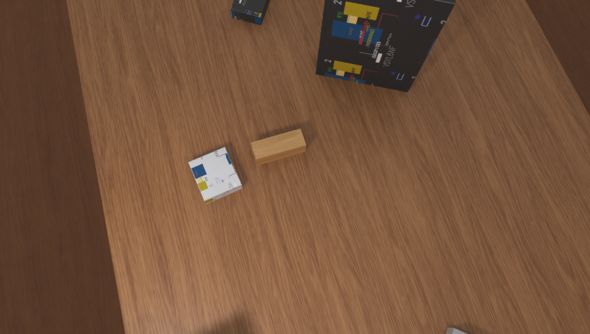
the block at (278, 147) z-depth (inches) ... 33
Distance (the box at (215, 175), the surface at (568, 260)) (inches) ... 26
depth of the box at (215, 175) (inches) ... 33
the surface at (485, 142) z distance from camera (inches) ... 35
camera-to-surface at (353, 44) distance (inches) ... 32
